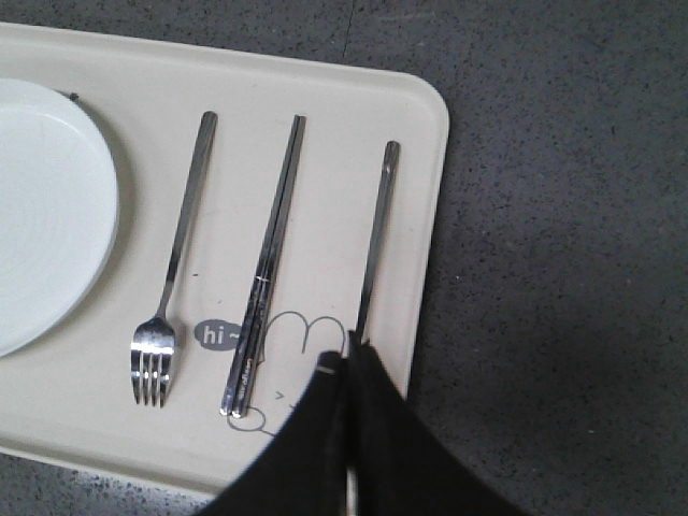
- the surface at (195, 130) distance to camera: 34.7cm
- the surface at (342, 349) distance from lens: 30.7cm
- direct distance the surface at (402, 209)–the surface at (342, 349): 9.3cm
